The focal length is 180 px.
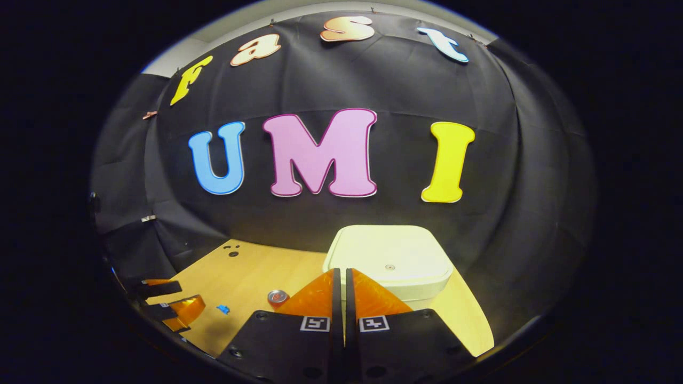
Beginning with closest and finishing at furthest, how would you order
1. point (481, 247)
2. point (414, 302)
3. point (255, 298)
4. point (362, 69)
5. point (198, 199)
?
point (414, 302), point (362, 69), point (255, 298), point (481, 247), point (198, 199)

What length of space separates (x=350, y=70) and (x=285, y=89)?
0.722 feet

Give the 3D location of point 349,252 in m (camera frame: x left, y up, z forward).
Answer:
(-0.014, -0.105, 0.275)

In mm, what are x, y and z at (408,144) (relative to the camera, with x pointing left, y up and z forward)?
(-198, 177, 457)

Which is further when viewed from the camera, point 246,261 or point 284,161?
point 246,261

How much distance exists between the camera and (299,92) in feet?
1.414

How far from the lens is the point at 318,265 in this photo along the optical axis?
63.3 cm

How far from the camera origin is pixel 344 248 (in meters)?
0.291

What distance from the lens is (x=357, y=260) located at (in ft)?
0.821

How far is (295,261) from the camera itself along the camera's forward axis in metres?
0.668

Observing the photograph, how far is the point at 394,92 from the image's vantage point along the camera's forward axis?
39.9cm

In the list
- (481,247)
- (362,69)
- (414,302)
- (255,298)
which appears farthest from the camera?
(481,247)

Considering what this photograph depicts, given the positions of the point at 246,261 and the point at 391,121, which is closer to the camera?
the point at 391,121

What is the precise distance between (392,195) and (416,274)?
363 mm

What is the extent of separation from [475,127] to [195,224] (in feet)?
4.548

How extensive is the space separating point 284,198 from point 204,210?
514 mm

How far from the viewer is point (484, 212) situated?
0.496 metres

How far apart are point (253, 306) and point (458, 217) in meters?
0.787

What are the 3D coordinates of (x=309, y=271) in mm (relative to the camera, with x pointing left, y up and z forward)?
(124, -320, 596)

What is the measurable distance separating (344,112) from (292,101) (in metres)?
0.176

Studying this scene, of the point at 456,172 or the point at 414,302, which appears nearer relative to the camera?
the point at 414,302

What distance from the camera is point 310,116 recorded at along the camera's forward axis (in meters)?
0.459

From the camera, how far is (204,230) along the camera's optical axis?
737 mm
